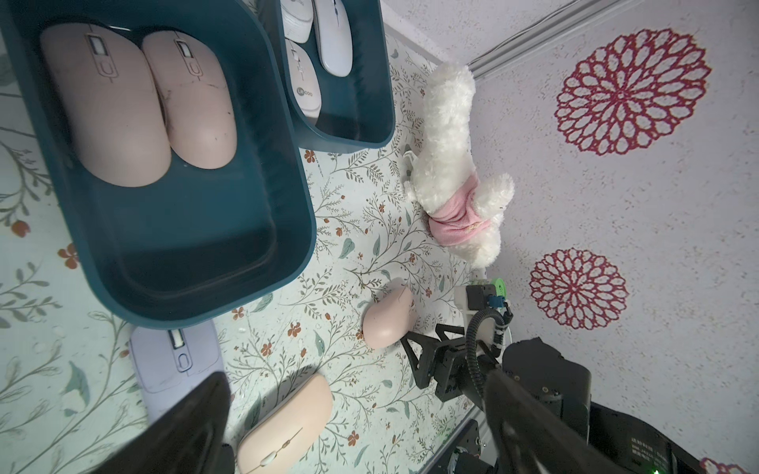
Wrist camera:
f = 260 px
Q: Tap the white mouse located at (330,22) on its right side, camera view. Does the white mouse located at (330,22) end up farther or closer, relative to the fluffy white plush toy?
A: farther
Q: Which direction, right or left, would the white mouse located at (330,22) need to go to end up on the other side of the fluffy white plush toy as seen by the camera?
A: right
